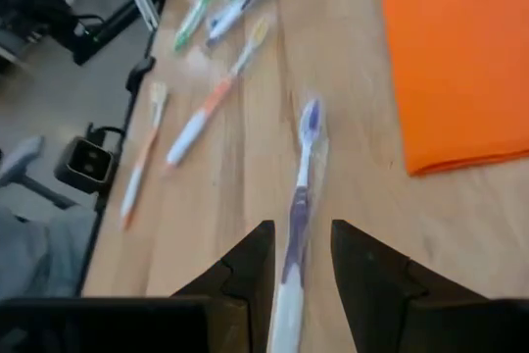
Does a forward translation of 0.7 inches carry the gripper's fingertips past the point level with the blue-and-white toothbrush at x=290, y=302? no
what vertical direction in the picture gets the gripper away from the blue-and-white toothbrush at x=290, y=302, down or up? up
